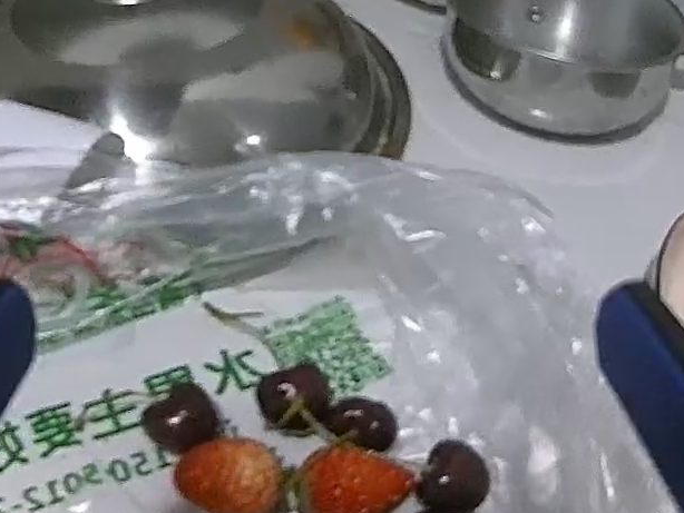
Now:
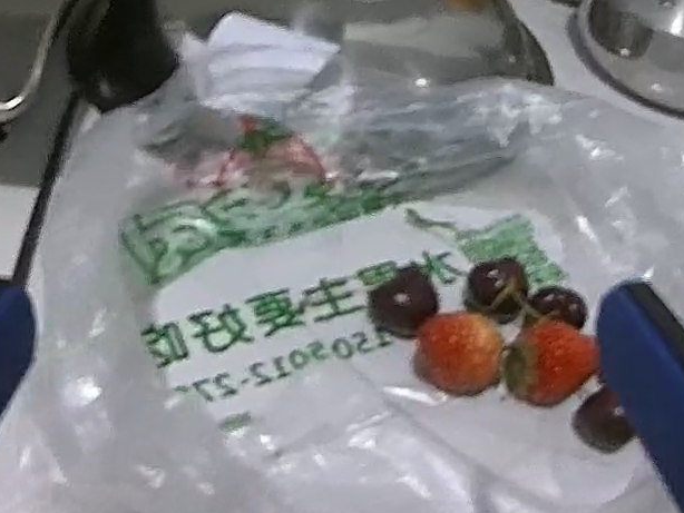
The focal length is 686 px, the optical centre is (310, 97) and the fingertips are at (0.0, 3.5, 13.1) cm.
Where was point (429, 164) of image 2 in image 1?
[219, 253]
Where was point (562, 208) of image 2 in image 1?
[384, 291]
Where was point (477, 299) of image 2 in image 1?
[266, 415]
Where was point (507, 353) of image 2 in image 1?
[292, 481]
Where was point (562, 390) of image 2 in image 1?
out of view
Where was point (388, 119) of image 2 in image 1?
[155, 214]
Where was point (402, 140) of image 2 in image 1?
[181, 233]
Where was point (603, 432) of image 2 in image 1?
out of view
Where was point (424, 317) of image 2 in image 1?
[196, 442]
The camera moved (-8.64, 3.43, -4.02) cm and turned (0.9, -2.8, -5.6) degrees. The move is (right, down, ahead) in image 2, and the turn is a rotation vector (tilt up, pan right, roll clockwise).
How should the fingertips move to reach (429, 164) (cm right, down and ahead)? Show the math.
In image 1: (219, 253)
Lens distortion: small
Corrected for the turn = (219, 253) rotated by (-0.9, 2.8, 5.6) degrees = (237, 255)
Shift in x = 237 - 429 = -192 px
Pixels from centre = 237 - 310 = -73 px
Depth = (focal length · move right - pixels from centre · move ahead) / shift = (686 · (-8.64) - (-73) · (-4.02)) / (-192) = (-5927.04 - 293.46) / (-192) = -6220.5 / (-192) = 32.4 cm
Right of the camera = (x - centre x) · depth / focal length = (429 - 310) · 32.4 / 686 = 5.6 cm
Down from the camera = (y - centre y) · depth / focal length = (164 - 97) · 32.4 / 686 = 3.2 cm
From the fingertips = (right, down, depth) - fingertips = (5.6, 3.2, 32.4) - (0.0, 3.5, 13.1) = (5.6, -0.3, 19.3) cm
Would closing now pinch that exact spot? no
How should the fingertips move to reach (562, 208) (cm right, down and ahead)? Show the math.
In image 1: (384, 291)
Lens distortion: too large to triangulate
Estimated depth ≈ 31.9 cm
Right of the camera ≈ 12.4 cm
Down from the camera ≈ 5.5 cm
From the fingertips = (right, down, depth) - fingertips = (12.4, 5.5, 31.9) - (0.0, 3.5, 13.1) = (12.4, 2.0, 18.8) cm
Would closing now pinch that exact spot? no
